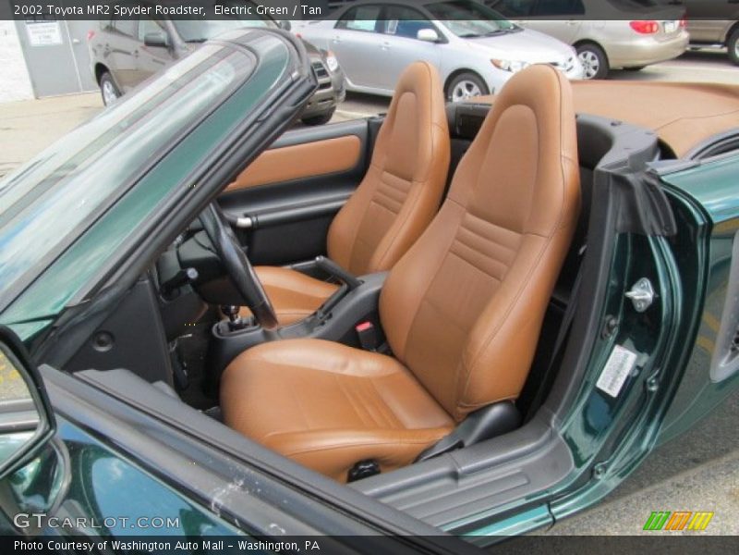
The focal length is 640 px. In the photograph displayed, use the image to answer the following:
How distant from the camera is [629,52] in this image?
346 inches

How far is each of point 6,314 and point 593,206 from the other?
1244 millimetres

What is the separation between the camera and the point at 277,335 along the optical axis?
2.17 m

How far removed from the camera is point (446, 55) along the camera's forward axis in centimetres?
735

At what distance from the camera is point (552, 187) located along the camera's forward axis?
160cm

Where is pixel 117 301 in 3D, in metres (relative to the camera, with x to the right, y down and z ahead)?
(-0.48, 0.04, 1.22)

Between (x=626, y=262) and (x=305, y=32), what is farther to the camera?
(x=305, y=32)

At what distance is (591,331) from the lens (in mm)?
1516

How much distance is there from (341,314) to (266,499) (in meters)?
1.39

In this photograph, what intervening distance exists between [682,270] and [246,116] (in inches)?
38.7

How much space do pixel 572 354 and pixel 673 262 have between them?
1.06 feet

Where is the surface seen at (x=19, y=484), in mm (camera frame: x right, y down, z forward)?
(-454, 268, 837)

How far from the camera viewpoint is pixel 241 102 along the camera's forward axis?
138cm

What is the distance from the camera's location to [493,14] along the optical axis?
7.96 metres

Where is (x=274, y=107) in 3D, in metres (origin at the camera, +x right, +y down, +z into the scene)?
(-0.20, -0.36, 1.38)

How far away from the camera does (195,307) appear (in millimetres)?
1863

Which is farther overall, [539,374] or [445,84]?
[445,84]

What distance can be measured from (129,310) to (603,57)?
921 cm

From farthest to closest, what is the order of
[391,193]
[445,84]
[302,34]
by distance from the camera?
[302,34], [445,84], [391,193]

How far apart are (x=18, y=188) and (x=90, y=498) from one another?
0.95m

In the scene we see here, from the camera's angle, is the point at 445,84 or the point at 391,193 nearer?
the point at 391,193

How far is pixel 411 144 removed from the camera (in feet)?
8.35

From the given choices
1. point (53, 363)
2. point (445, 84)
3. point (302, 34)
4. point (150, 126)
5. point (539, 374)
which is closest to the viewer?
point (53, 363)
